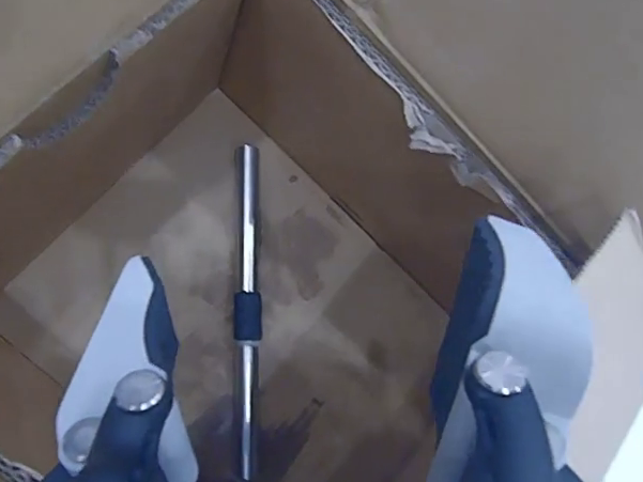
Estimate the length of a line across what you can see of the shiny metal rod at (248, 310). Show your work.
Actual span ≈ 22.2 cm
Opposite edges: (248, 144), (248, 481)
Span in pixels = 481 - 144 = 337 px
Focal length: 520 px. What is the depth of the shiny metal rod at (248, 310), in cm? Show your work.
Distance from the camera = focal length · actual span / span in pixels = 520 · 22.2 / 337 = 34.3 cm
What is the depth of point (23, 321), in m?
0.31
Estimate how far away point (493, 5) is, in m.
0.23
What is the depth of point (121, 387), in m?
0.09
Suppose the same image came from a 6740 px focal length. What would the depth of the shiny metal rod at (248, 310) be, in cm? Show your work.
Distance from the camera = focal length · actual span / span in pixels = 6740 · 22.2 / 337 = 444.0 cm
